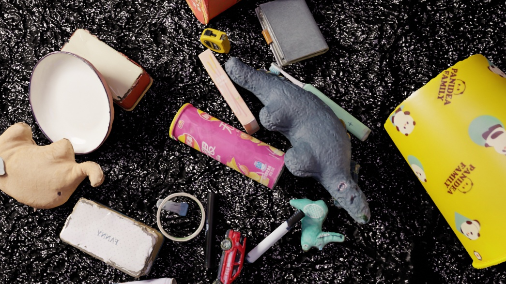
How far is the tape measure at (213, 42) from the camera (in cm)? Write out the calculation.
Opposite edges: (200, 37), (230, 47)
Actual size across the view ≈ 6.1 cm
Size in the image = sqrt((230 - 200)^2 + (47 - 37)^2) = 32 px
Focal length ≈ 440 px
Distance = focal length * actual size / size in the image = 440 * 6.1 / 32 = 83.9 cm
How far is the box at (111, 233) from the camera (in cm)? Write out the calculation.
Opposite edges: (68, 216), (155, 258)
Actual size across the view ≈ 17.2 cm
Size in the image = sqrt((155 - 68)^2 + (258 - 216)^2) = 97 px
Distance = focal length * actual size / size in the image = 440 * 17.2 / 97 = 78.0 cm
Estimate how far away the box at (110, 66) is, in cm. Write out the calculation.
Opposite edges: (73, 33), (141, 98)
Actual size across the view ≈ 18.1 cm
Size in the image = sqrt((141 - 73)^2 + (98 - 33)^2) = 94 px
Distance = focal length * actual size / size in the image = 440 * 18.1 / 94 = 84.7 cm
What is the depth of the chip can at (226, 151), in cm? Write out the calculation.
Opposite edges: (173, 117), (281, 172)
Actual size across the view ≈ 21.6 cm
Size in the image = sqrt((281 - 173)^2 + (172 - 117)^2) = 121 px
Distance = focal length * actual size / size in the image = 440 * 21.6 / 121 = 78.5 cm
